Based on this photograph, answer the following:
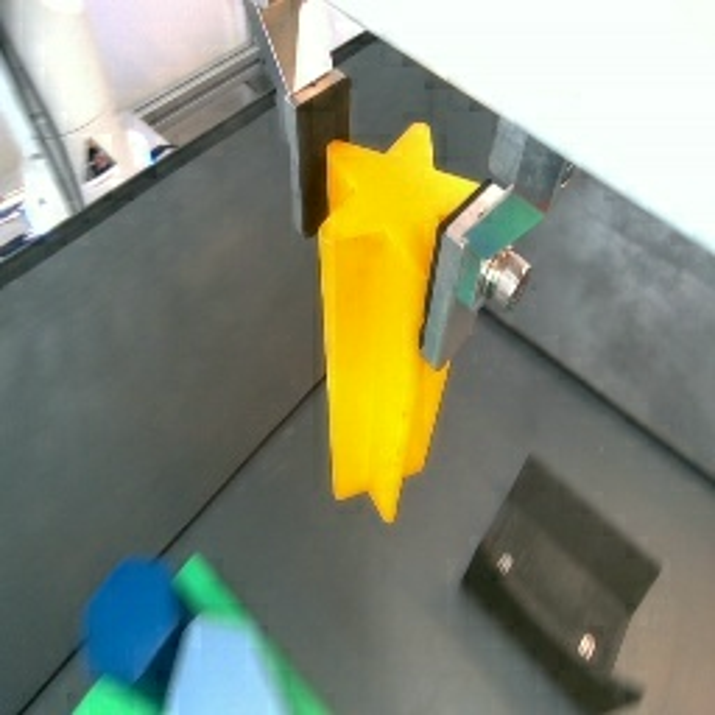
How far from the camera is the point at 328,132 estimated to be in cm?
14.2

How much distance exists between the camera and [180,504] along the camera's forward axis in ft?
1.311

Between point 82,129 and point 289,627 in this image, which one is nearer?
point 289,627

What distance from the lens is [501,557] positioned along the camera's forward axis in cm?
38.7

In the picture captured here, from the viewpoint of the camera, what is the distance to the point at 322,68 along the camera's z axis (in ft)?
0.440

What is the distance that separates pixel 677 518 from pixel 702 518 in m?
0.023

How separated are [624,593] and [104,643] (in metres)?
0.387

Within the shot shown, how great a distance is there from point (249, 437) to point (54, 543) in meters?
0.172

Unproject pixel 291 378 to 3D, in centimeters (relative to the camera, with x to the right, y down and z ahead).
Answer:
(-6.0, 1.4, 46.2)

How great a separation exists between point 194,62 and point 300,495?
76.8cm

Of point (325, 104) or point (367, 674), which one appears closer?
point (325, 104)

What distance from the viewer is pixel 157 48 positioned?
0.827m

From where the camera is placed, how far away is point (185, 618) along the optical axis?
24.5 centimetres

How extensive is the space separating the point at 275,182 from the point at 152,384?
0.634 ft

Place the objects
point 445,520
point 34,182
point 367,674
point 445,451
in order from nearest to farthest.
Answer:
1. point 367,674
2. point 445,520
3. point 445,451
4. point 34,182

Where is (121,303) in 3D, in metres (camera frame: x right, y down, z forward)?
(-0.195, -0.037, 0.373)

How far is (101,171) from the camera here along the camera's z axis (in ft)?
1.626

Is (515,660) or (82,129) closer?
(515,660)

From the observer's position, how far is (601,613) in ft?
1.195

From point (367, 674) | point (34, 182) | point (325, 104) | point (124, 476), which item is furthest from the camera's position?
point (34, 182)

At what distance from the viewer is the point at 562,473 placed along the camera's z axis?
433mm

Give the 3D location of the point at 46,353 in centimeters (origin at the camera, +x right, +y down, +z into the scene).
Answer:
(-24.1, -0.4, 34.4)

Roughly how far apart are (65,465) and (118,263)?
132 millimetres
